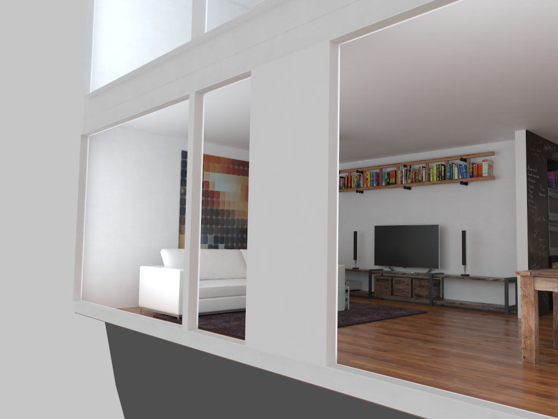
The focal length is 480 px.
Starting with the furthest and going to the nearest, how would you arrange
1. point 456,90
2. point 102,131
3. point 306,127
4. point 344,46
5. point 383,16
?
point 102,131
point 456,90
point 344,46
point 306,127
point 383,16

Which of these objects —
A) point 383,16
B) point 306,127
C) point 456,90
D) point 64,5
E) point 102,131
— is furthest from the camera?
point 64,5

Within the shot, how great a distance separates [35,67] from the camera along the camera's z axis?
7.18 meters

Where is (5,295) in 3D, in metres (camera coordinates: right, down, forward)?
(-3.78, 1.19, 6.69)

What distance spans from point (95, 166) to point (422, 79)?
4.30 m

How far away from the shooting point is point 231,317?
5.83 m

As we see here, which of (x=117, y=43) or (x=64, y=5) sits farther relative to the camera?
(x=64, y=5)

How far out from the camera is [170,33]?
735cm

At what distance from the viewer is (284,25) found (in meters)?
3.63

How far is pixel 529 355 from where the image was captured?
12.9ft

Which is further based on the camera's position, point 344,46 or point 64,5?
point 64,5

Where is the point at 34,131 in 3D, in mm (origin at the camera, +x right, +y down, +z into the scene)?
(-3720, -1182, 7356)

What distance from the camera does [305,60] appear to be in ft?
10.8

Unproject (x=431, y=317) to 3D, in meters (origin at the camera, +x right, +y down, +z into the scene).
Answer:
(2.00, 1.41, 6.33)

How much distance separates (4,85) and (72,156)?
1.43m

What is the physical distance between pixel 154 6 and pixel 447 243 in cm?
581

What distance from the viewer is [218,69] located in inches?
166

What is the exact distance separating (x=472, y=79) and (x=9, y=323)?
6.51 meters

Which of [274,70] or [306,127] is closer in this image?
[306,127]

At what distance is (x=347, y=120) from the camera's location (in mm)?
6188

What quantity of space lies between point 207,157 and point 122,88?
2.33 metres

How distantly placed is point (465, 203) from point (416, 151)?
1.20 meters

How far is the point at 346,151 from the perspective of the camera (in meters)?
8.26
